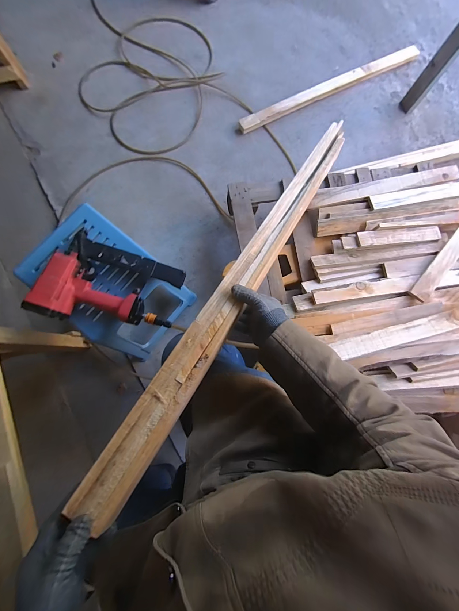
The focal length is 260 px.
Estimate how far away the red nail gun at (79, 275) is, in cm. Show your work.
Edge pixels: (33, 284), (171, 327)
Actual size ≈ 37.3 cm
Size in pixels = √((171 - 33)² + (327 - 284)²) = 145 px
Depth = focal length × actual size / size in pixels = 260 × 37.3 / 145 = 66.9 cm
